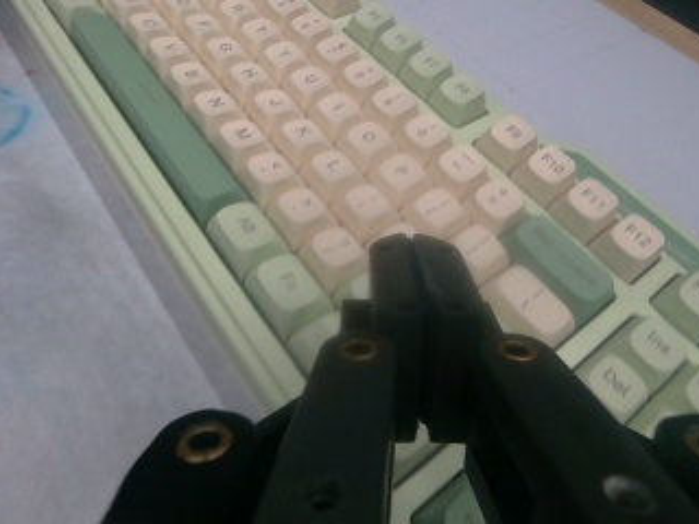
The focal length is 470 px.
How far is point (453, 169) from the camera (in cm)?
16.3
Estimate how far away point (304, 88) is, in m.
0.179
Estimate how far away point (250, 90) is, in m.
0.177
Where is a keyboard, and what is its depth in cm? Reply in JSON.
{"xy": [302, 138], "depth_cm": 16.5}
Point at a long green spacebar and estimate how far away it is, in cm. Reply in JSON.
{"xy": [202, 180], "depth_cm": 15.0}
